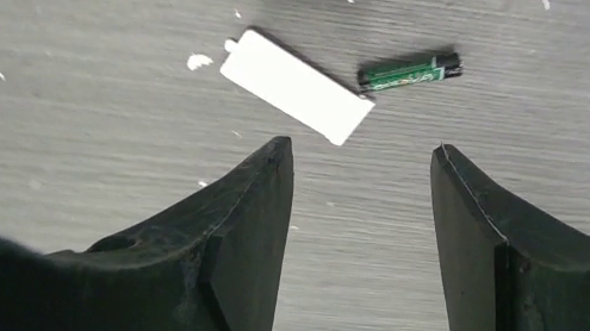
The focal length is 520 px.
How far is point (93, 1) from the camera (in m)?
0.200
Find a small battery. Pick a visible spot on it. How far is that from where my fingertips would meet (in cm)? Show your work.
Where the fingertips would meet: pixel (360, 148), depth ≈ 14.9 cm
Small battery: pixel (380, 79), depth ≈ 21.8 cm
Ahead = object depth - fingertip depth = 21.8 - 14.9 = 6.9 cm
Right of the fingertips ≈ 0.7 cm
Down from the fingertips ≈ -2.1 cm
Distance = sqrt(ahead^2 + right^2 + down^2) = sqrt(6.9^2 + 0.7^2 + (-2.1)^2) = 7.2 cm
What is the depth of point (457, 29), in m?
0.211
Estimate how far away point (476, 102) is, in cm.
22.7
